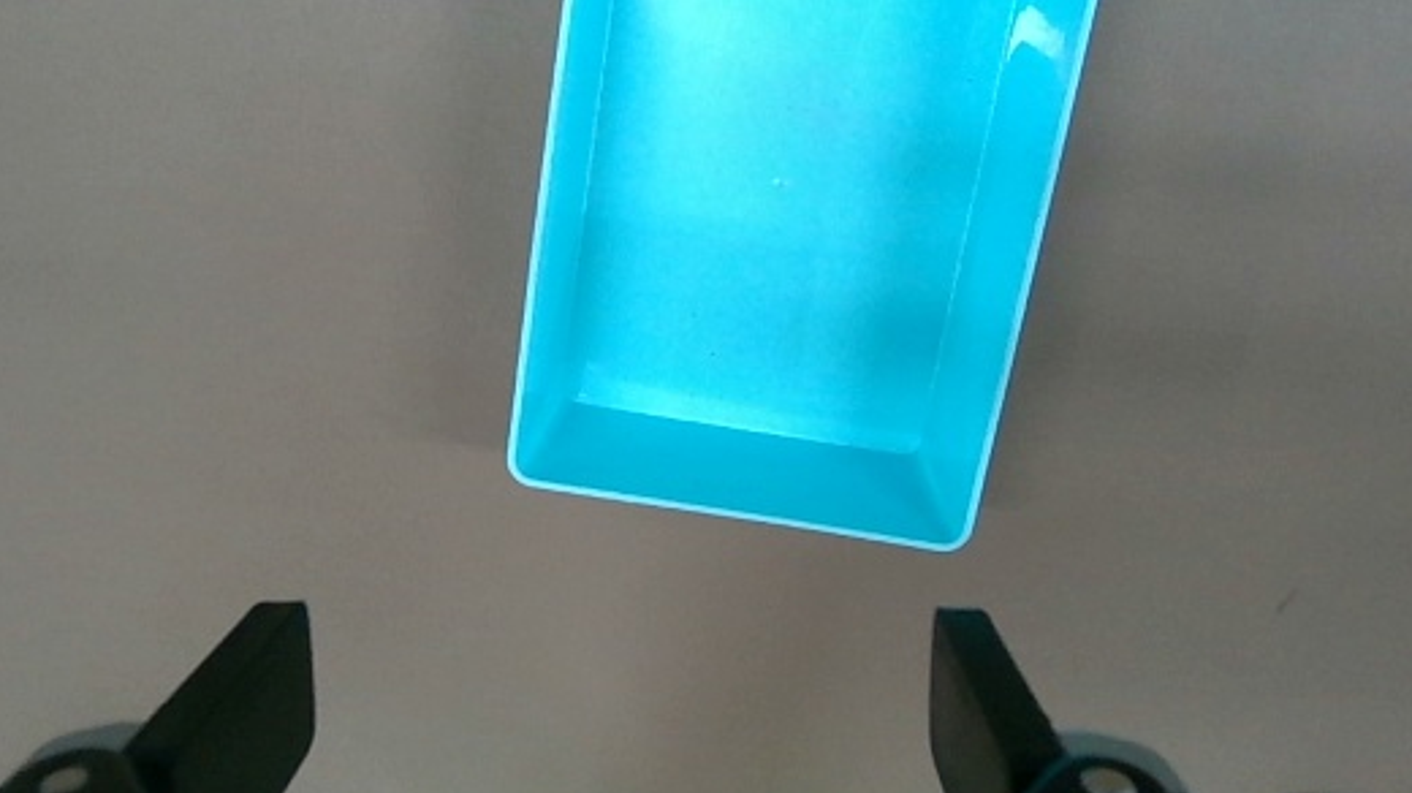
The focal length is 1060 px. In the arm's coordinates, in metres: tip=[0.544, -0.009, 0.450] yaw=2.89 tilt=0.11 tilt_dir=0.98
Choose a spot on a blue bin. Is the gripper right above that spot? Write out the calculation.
Blue bin: pixel (558, 232)
Where the gripper would land: (698, 226)
Gap right in the picture ≈ -0.072 m
Gap up in the picture ≈ 0.007 m
Picture right, in the arm's axes = (cos(yaw), sin(yaw)) = (cos(2.89), sin(2.89)) = (-0.969, 0.249)
Picture up, in the arm's axes = (-sin(yaw), cos(yaw)) = (-0.249, -0.969)
Move = gap right × picture right + gap up × picture up = -0.072 × (-0.969, 0.249) + 0.007 × (-0.249, -0.969) = (0.068, -0.025) m
Goal = tip + move = (0.544, -0.009) + (0.068, -0.025) = (0.612, -0.034) m
Distance to move = √(0.068² + (-0.025)²) = 0.072 m
Lined up (within 0.02 m)? 0.072 ≥ 0.02, so no
